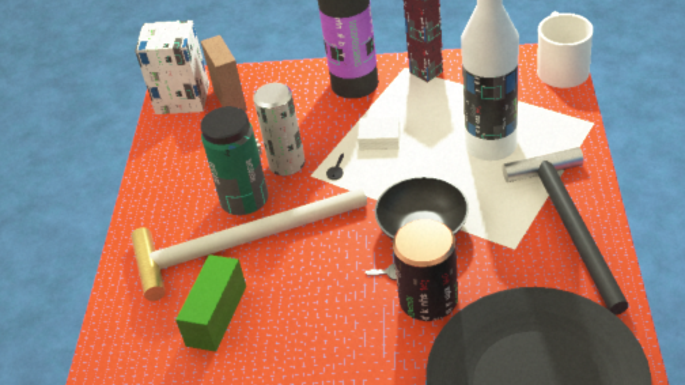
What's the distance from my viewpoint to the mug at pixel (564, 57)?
1.42 meters.
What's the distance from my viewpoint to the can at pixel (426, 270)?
1.11 meters.
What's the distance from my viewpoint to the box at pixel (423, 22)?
1.43 meters.
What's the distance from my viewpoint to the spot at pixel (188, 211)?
1.36 meters.
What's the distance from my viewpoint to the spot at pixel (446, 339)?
1.13 meters.
